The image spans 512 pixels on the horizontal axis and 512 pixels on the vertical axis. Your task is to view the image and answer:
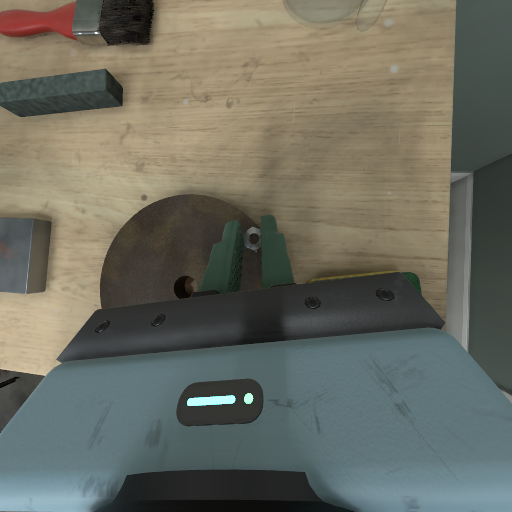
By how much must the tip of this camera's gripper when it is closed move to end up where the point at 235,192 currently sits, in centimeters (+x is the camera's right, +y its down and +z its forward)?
(-2.0, -5.2, 7.2)

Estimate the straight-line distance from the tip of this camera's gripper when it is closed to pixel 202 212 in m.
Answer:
0.077

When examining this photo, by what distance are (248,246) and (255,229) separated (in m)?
0.015

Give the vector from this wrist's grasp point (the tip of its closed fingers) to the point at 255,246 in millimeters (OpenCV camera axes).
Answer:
(3, 13, 2)

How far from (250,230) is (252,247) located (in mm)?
14

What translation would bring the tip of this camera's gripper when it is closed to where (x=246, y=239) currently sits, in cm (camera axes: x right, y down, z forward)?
(-0.5, 0.8, 0.3)

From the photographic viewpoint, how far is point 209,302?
6.7 cm

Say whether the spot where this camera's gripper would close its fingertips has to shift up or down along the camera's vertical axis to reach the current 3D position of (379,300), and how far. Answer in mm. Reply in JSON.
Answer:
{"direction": "down", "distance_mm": 33}

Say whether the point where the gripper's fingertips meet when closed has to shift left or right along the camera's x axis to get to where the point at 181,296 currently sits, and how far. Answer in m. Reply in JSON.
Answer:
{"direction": "left", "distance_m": 0.077}

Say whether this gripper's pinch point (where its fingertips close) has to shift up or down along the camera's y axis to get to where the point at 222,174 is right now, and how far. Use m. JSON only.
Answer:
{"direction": "up", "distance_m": 0.074}

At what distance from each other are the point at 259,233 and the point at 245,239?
12 millimetres

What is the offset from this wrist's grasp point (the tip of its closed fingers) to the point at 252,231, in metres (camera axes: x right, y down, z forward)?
(0.000, 0.001, 0.003)

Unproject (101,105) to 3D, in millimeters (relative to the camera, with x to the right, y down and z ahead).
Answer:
(-191, -186, 242)

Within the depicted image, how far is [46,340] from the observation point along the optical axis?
245 millimetres

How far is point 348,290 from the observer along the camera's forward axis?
60mm

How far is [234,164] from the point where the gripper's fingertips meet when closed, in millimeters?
114

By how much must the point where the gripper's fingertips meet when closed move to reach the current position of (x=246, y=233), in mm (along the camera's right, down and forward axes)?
(-5, 3, 4)

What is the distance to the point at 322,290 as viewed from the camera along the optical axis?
0.062 m

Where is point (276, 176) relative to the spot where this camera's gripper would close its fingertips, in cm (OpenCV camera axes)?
(2.6, -6.8, 6.8)

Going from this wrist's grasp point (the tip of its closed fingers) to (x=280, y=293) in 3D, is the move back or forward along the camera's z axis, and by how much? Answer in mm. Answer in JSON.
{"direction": "back", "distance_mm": 87}
